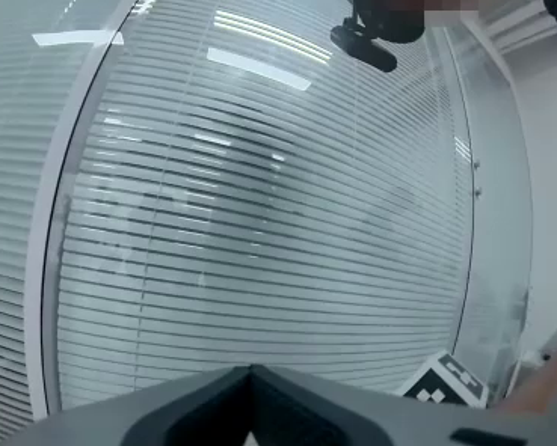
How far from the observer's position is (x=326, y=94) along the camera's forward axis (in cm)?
44.8

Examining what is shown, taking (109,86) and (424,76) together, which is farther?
(424,76)

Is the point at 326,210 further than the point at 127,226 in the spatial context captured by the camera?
Yes

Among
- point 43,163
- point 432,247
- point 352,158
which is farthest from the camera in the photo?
point 432,247

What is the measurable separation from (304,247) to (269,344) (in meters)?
0.187

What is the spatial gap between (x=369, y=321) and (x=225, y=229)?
1.210 ft

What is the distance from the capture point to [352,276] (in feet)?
1.465

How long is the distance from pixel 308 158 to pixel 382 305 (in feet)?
1.164

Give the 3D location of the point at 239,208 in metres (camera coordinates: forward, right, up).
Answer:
(0.366, -0.063, 0.024)

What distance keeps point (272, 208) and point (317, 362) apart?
320mm

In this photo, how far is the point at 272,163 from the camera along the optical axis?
393mm

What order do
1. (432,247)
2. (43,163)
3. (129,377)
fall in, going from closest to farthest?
(43,163) < (129,377) < (432,247)

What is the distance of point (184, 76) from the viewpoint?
33.8 centimetres

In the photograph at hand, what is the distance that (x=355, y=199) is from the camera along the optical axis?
45.8 cm

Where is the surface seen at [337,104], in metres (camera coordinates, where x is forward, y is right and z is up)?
(0.456, 0.124, 0.245)

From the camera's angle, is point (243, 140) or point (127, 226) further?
point (243, 140)

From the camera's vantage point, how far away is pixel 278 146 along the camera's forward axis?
0.399m

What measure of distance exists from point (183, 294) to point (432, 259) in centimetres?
61.1

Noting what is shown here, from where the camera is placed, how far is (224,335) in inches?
13.55

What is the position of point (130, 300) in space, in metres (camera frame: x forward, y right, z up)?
(0.288, -0.225, -0.115)

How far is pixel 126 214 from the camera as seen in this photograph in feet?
0.967

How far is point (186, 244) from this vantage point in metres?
0.330

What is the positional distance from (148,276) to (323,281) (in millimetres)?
308
